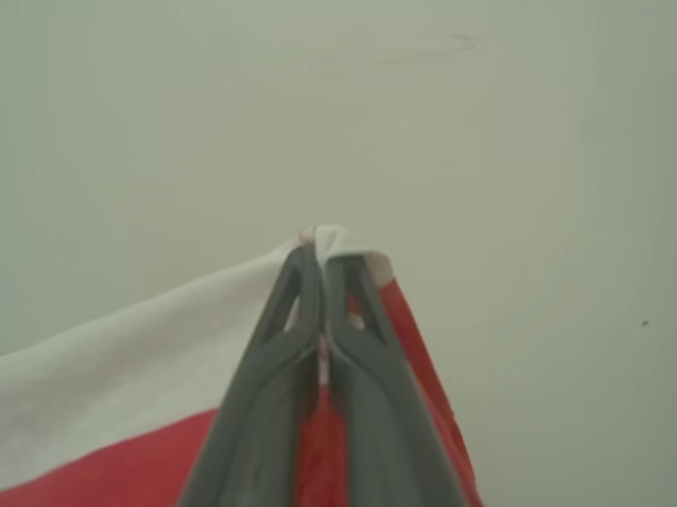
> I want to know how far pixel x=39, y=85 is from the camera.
20.9 inches or so.
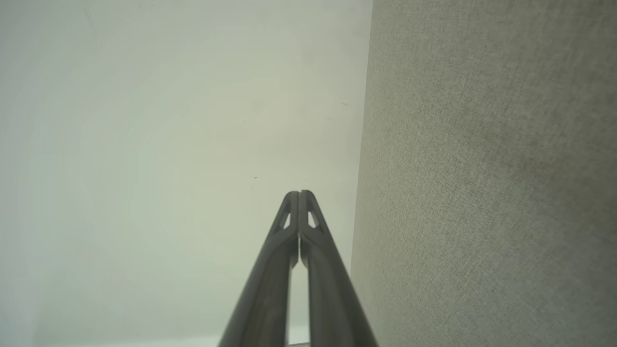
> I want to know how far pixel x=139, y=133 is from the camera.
15.5 inches or so.
